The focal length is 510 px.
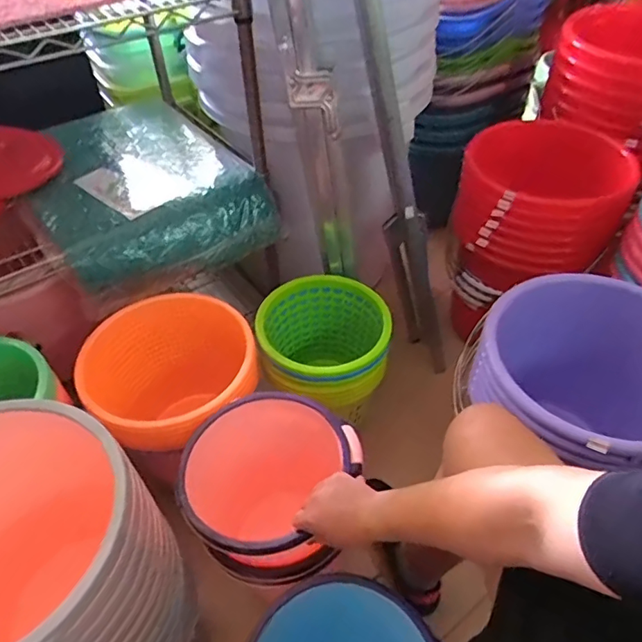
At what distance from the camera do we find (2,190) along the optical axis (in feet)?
3.649

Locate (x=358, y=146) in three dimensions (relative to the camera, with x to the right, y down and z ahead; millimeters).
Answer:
(80, -366, 1098)

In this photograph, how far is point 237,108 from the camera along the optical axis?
102.8cm

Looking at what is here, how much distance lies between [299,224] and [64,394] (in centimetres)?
62.2

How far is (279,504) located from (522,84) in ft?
4.251

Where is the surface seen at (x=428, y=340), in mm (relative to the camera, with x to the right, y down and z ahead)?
(272, 50, 1298)

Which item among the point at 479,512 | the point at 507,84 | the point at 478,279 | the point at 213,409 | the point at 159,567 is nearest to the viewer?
the point at 479,512

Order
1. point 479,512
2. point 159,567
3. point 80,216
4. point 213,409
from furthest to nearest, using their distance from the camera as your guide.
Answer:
point 80,216
point 213,409
point 159,567
point 479,512

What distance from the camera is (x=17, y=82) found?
4.184ft

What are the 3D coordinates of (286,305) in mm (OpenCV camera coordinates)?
(-69, -30, 1049)

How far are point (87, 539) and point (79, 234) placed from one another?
55.4cm

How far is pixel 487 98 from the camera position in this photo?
1401 millimetres

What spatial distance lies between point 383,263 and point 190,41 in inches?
26.10

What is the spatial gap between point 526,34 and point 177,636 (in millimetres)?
1499

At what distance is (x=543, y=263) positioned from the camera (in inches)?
41.72

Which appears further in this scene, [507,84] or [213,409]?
[507,84]

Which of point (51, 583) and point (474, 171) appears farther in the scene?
point (474, 171)

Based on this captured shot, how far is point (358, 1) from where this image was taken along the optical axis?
83.8cm

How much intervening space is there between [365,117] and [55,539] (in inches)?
34.85

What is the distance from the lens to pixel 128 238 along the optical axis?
0.923 meters

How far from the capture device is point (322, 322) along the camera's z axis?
3.522 feet

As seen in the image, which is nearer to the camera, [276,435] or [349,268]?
[276,435]

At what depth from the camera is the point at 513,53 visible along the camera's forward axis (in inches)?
54.19
